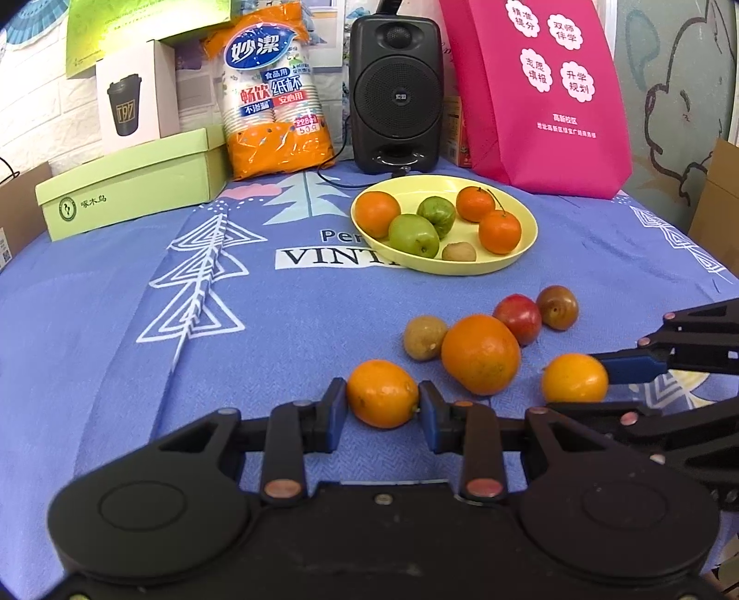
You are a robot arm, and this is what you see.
Between the green box seen at column 134, row 184 and the darker plum seen at column 558, row 306, which is further from where the shot was taken?
Answer: The green box.
dist the small orange seen at column 383, row 394 to the green box seen at column 134, row 184?
Answer: About 16.5 inches.
What's the camera's distance to the white cup box seen at column 134, row 96?
Answer: About 12.1 inches.
Now determine: the kiwi seen at column 424, row 338 or the pink bag seen at column 549, row 93, which is farther from the camera?
Answer: The pink bag.
I'd like the distance from the camera to the black speaker seen at column 395, row 93.
Answer: About 15.9 inches.
Tell me the distance from the viewpoint to the yellow plate seen at column 517, row 258.
Answer: About 11.3 inches.
